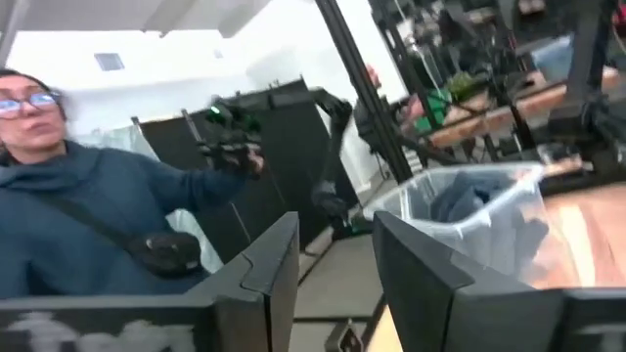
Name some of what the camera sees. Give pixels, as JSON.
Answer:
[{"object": "person", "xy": [88, 225]}]

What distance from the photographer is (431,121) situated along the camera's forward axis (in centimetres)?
203.7

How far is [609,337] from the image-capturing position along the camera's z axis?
3.6 centimetres

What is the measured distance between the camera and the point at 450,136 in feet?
5.592

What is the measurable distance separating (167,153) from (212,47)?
205.4cm

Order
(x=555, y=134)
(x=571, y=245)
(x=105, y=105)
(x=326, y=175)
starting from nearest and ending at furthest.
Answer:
(x=571, y=245) → (x=555, y=134) → (x=326, y=175) → (x=105, y=105)

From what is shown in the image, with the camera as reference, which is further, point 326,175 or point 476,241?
point 326,175

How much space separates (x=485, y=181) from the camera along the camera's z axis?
509 mm

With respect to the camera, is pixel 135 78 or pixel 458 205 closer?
pixel 458 205

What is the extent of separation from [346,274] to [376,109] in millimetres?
2262

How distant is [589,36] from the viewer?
1.869 ft

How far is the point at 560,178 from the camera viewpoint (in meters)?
0.648

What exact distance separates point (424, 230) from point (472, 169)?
0.538 feet

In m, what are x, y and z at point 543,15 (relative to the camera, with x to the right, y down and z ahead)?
(0.342, -0.234, 0.464)

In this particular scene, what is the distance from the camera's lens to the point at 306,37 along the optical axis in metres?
3.950

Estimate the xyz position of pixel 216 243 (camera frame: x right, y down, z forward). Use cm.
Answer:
(-81.8, 60.4, 273.3)

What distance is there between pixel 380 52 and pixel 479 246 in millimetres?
3710

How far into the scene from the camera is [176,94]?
143.25 inches
